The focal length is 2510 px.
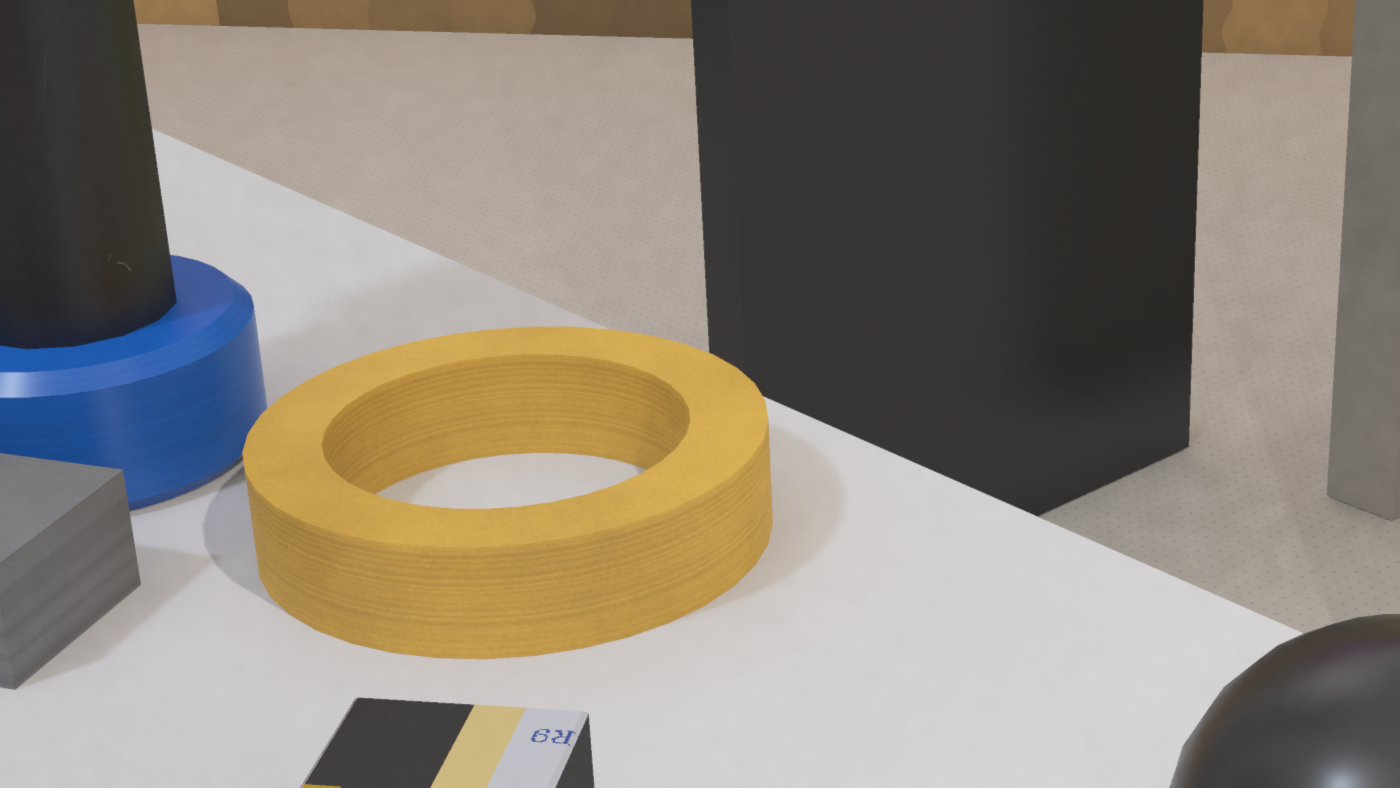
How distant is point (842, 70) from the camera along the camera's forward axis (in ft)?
6.90

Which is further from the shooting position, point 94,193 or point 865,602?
point 94,193

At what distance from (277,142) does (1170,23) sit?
168.3 centimetres

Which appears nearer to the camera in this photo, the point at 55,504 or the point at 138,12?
the point at 55,504

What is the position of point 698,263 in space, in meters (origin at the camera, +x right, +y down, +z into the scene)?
(-0.002, -0.163, 3.126)

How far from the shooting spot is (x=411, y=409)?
54.9 cm

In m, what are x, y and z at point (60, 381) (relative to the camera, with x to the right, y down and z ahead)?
(-0.135, -0.003, 0.528)

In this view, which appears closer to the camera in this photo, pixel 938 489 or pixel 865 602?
pixel 865 602

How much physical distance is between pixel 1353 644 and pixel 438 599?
0.19 meters

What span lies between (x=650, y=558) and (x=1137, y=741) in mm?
99

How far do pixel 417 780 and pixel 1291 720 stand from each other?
0.12m

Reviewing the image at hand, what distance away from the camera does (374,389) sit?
54.0 centimetres

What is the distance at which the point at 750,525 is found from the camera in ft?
1.65

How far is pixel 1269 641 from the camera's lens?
0.47m

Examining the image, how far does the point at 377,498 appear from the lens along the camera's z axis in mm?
490

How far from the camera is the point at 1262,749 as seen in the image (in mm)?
332

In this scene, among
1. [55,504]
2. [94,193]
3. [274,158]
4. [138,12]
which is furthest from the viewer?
[138,12]

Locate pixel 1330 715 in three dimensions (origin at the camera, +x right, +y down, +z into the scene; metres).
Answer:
(0.082, 0.042, 0.328)

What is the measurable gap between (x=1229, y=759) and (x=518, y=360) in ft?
0.82

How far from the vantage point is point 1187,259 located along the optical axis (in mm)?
2475

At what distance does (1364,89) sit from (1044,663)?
6.270ft

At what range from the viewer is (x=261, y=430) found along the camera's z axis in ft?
1.71

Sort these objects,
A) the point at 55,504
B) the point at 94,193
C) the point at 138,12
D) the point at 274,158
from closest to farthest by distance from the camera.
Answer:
the point at 55,504
the point at 94,193
the point at 274,158
the point at 138,12
